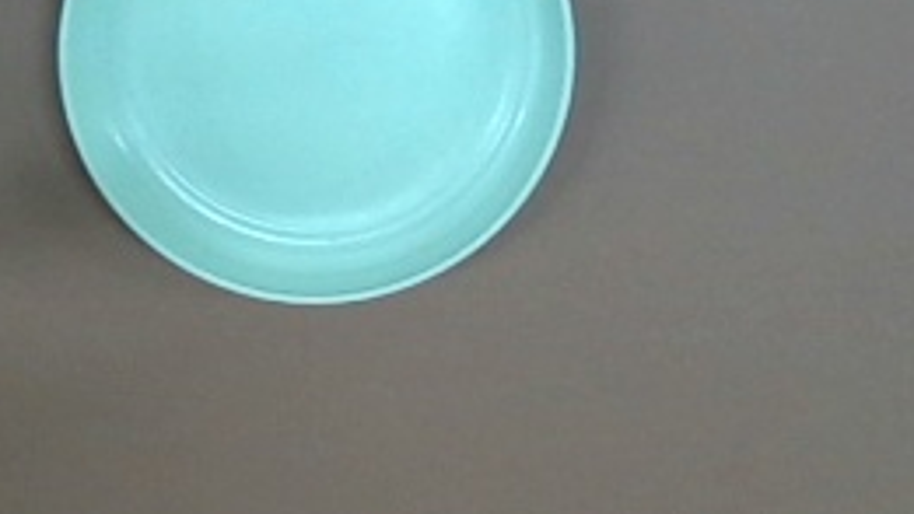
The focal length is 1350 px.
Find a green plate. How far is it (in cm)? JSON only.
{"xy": [316, 47], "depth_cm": 52.5}
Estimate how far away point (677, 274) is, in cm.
55.7
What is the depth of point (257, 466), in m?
0.570
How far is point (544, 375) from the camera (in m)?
0.565
